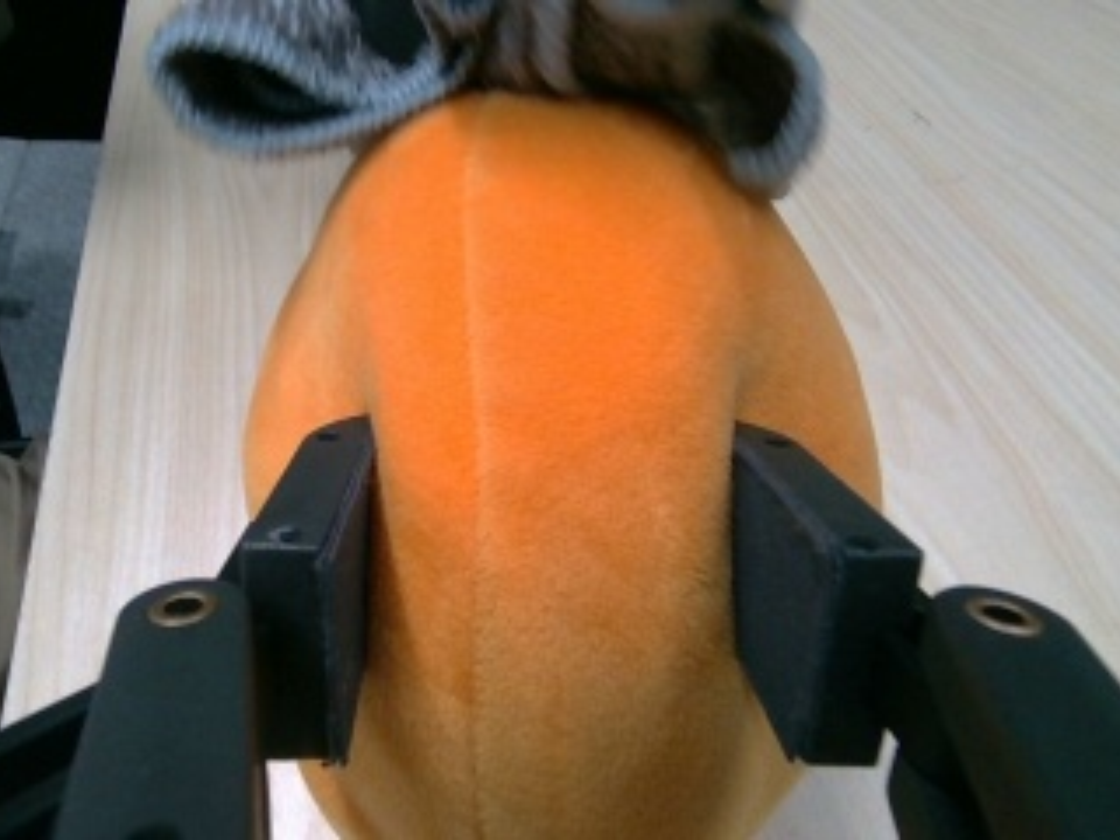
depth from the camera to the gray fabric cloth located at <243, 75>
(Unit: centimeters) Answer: 13.1 cm
